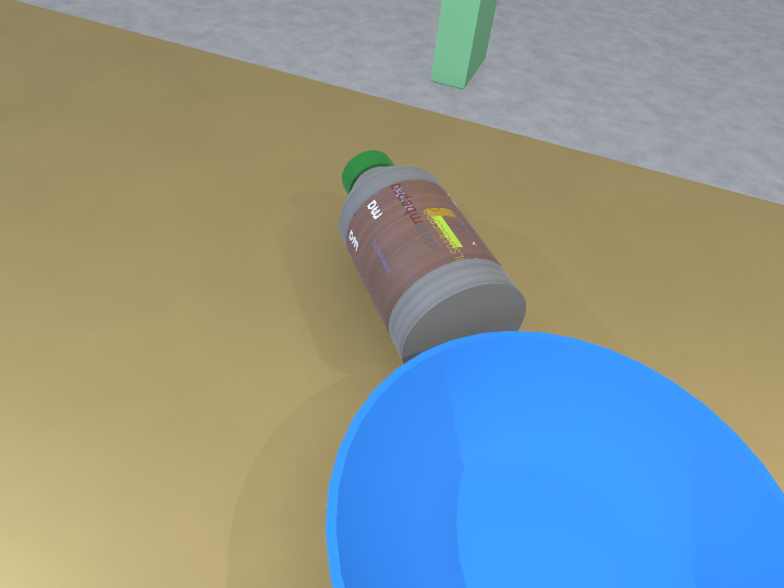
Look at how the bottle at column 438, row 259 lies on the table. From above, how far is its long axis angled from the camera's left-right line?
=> Roughly 69°.
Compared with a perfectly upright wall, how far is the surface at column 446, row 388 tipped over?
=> Roughly 35°.
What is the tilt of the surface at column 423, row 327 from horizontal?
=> Roughly 90°.
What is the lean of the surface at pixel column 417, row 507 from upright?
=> Roughly 57°.
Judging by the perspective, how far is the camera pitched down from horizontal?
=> Roughly 45°.
